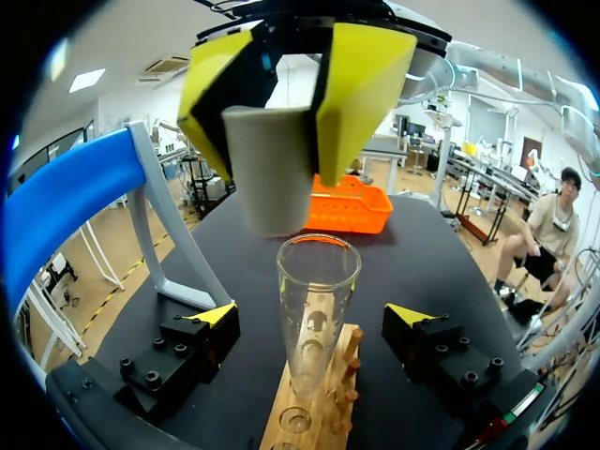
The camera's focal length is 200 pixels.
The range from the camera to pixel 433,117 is 1.613 meters.
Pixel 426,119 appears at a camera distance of 3.988 meters.
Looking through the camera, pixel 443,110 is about 1.484 meters away.
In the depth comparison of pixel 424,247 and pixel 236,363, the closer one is pixel 236,363.
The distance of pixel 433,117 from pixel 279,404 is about 2.508 meters.
